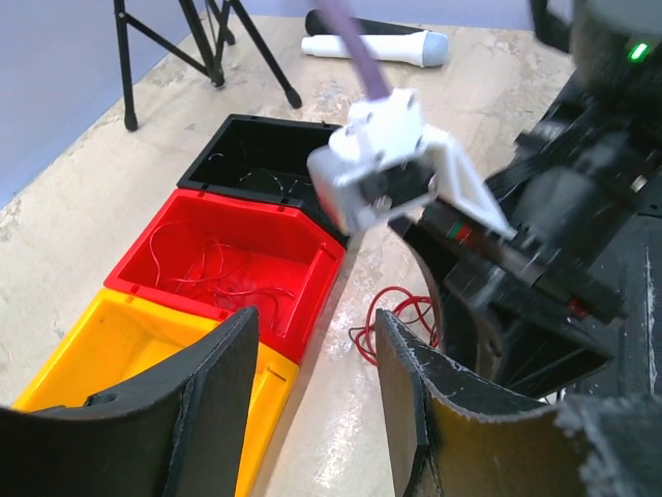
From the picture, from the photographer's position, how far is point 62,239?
0.500 metres

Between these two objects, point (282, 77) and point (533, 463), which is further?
point (282, 77)

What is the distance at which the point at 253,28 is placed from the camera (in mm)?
523

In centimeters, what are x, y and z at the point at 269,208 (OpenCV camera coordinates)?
(-6.3, -4.0, 37.4)

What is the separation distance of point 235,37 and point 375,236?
1.781 ft

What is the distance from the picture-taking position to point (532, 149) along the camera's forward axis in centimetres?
17.8

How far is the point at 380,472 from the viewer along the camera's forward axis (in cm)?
30.5

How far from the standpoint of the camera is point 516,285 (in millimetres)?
152

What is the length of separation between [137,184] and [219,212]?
214 mm

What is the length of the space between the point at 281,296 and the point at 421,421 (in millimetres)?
342

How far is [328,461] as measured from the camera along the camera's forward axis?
0.315m

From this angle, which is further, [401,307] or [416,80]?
[416,80]

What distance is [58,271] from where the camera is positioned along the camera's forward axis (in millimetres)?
469

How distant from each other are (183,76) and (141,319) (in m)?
0.507

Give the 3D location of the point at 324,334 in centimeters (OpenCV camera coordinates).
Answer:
(-1.3, 7.8, 37.7)

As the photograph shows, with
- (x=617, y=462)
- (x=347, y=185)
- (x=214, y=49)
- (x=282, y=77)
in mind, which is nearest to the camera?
(x=617, y=462)

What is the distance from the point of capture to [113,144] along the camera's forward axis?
1.973 feet

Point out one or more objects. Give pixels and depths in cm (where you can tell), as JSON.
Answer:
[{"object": "red bin", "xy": [233, 264], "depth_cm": 43.5}, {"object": "red wires", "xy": [398, 310]}]
